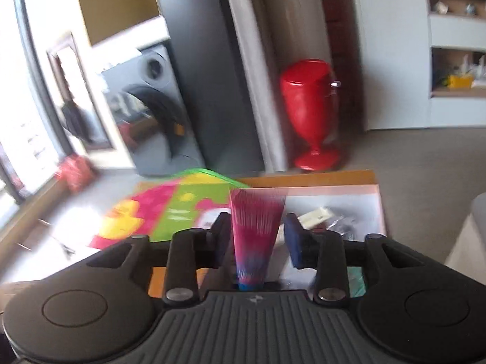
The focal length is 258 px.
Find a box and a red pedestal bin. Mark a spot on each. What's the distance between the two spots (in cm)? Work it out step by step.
Box: at (376, 202), depth: about 30.8 cm
Red pedestal bin: at (308, 104), depth: about 111.0 cm
Offset in the image plane: about 30.5 cm
Depth offset = 111.0 - 30.8 = 80.2 cm
Straight-line distance = sqrt(offset in the image plane^2 + depth offset^2) = sqrt(30.5^2 + 80.2^2) = 85.8 cm
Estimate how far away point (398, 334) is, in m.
0.039
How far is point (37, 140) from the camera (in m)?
1.665
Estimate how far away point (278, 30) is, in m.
1.245
